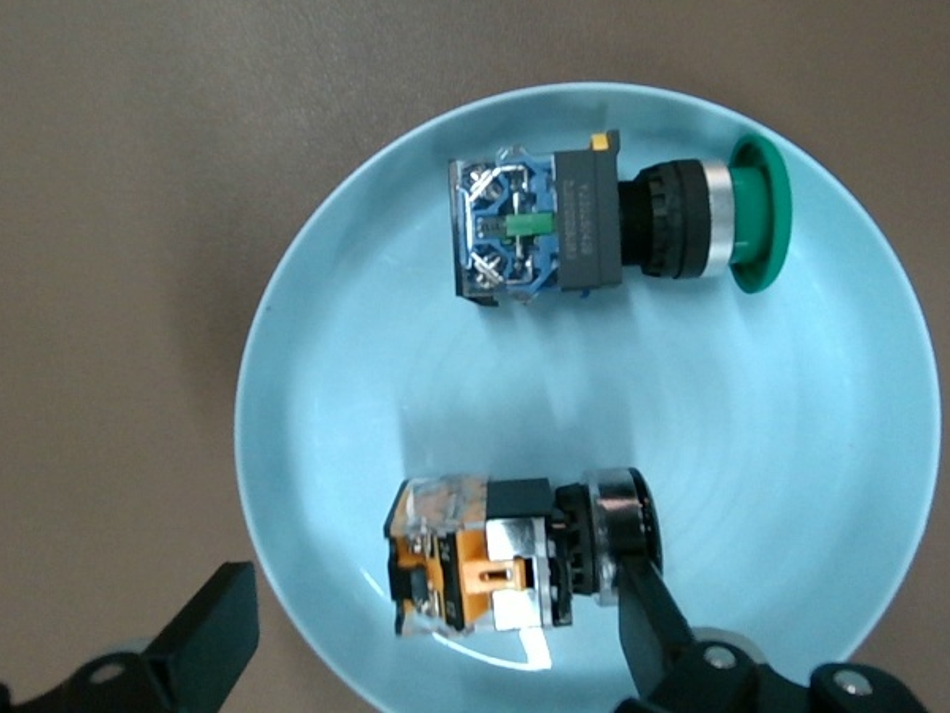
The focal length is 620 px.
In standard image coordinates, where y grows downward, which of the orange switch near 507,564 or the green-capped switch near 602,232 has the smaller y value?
the green-capped switch
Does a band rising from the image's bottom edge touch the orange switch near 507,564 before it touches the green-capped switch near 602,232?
yes
